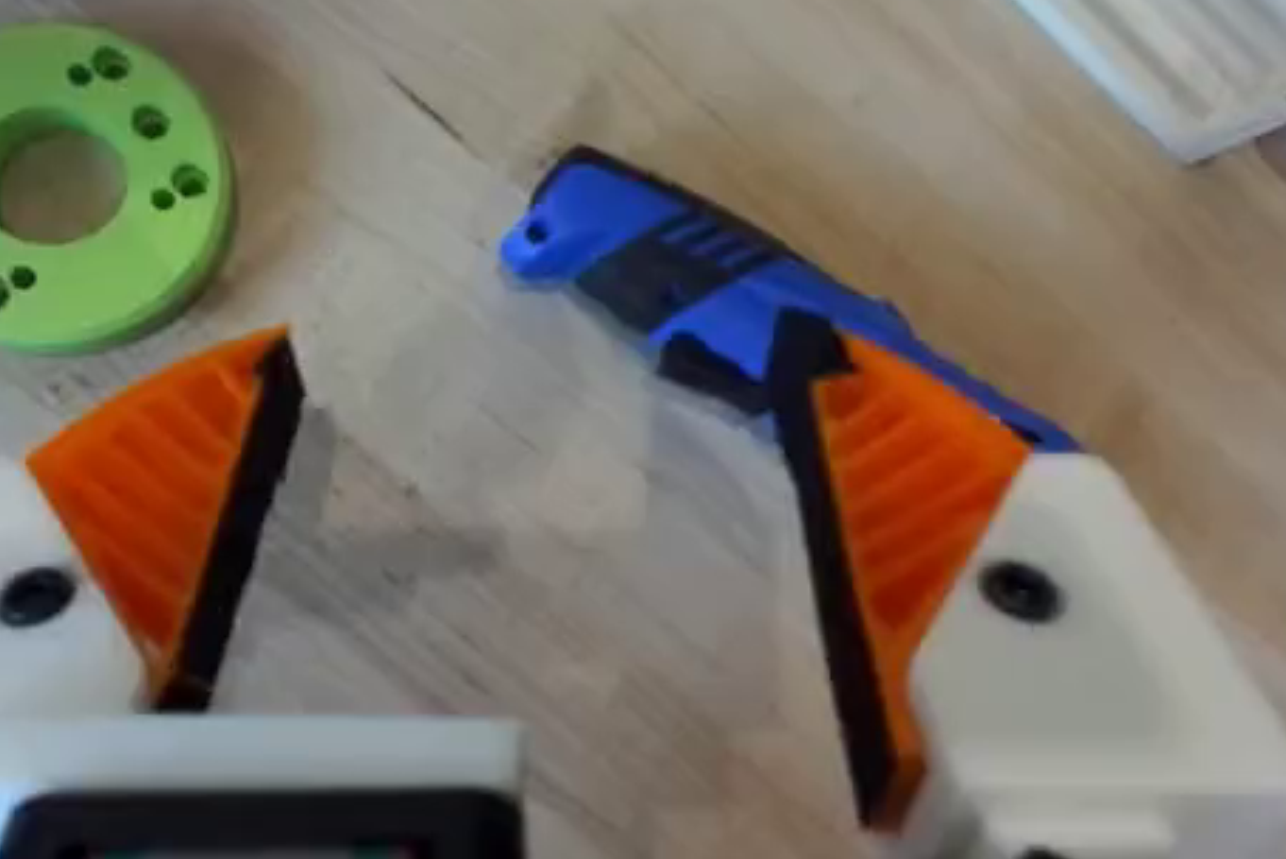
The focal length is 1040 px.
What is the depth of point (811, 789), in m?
0.30
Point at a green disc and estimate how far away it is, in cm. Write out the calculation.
Position in the image: (26, 83)
Edges: (49, 26), (49, 350)
Span in the image = 350 - 26 = 324 px
Real span ≈ 9.0 cm
Distance = focal length × real span / span in the image = 1040 × 9.0 / 324 = 28.9 cm
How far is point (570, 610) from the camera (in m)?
0.30
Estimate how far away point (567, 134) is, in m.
0.34
